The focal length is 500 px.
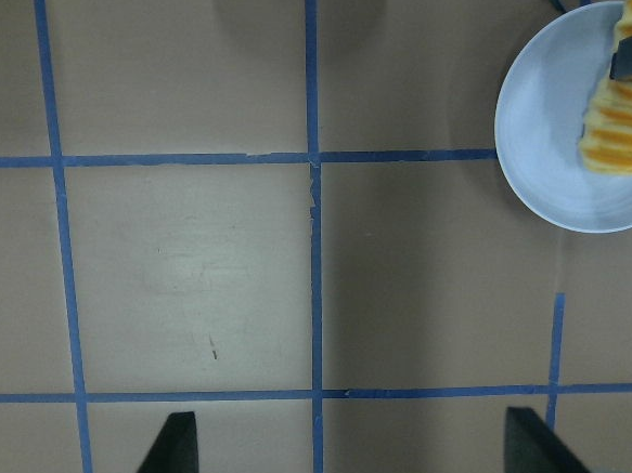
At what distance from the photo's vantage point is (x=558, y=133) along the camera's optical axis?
471 mm

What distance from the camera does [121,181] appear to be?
470 mm

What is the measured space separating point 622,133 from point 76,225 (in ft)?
1.649

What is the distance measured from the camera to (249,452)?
52.3cm

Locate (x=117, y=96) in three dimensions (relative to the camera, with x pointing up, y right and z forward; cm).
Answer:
(12.7, -18.1, 45.6)

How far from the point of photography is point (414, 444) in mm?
525

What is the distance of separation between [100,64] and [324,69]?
202 mm

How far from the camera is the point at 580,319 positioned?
505mm

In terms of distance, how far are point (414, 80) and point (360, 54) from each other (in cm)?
5.5

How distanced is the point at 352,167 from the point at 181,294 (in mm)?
207

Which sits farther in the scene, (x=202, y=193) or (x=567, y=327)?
(x=567, y=327)

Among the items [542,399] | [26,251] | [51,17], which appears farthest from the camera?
[542,399]

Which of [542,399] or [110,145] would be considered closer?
[110,145]

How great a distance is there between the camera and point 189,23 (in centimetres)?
44.6

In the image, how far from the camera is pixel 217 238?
1.580ft

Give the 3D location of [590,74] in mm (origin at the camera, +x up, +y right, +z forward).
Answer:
(148, 250, 462)

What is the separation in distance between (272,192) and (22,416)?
34.8 centimetres

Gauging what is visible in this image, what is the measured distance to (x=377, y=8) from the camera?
44.7 centimetres

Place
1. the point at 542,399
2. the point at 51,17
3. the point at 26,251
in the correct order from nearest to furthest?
1. the point at 51,17
2. the point at 26,251
3. the point at 542,399

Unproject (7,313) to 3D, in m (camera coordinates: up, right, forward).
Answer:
(-0.076, -0.305, 0.490)

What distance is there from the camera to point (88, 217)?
1.558ft

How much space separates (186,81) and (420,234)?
25.9 centimetres

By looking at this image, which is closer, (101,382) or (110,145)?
(110,145)
